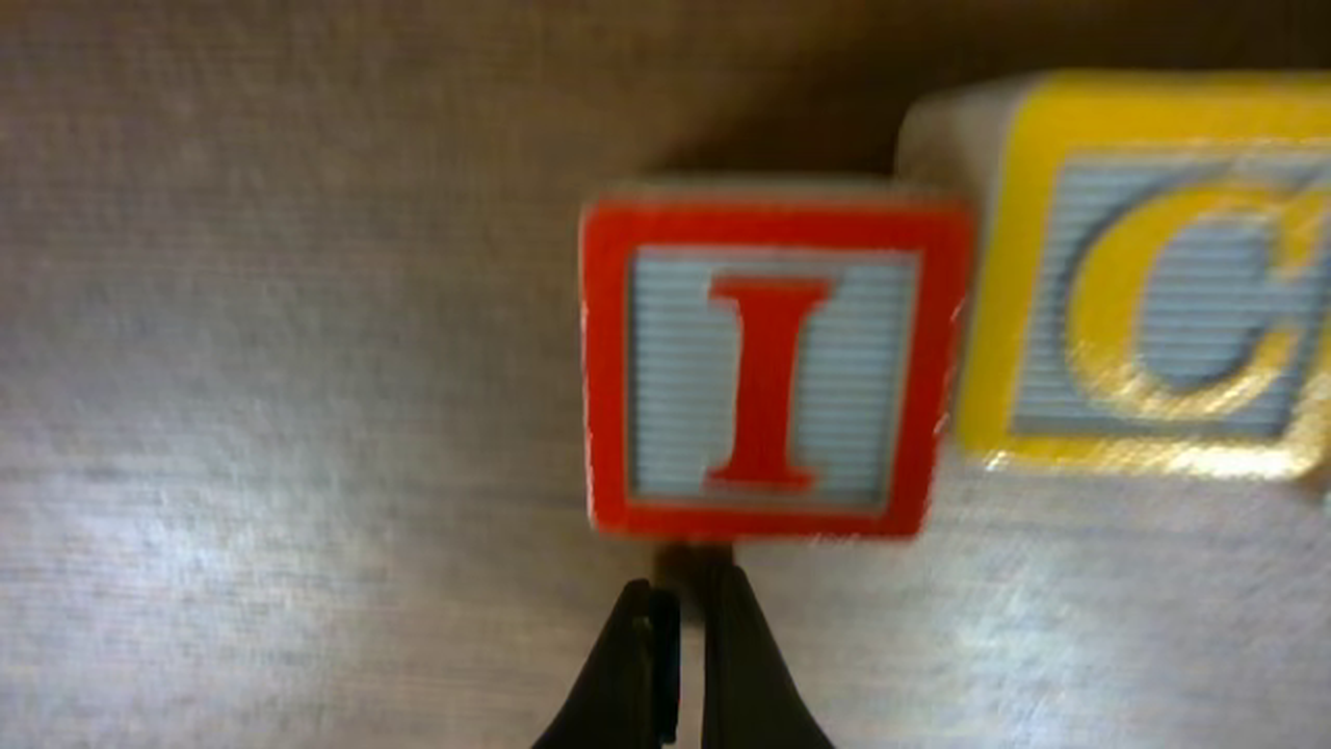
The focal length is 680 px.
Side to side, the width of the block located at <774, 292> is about 1.2 inches.
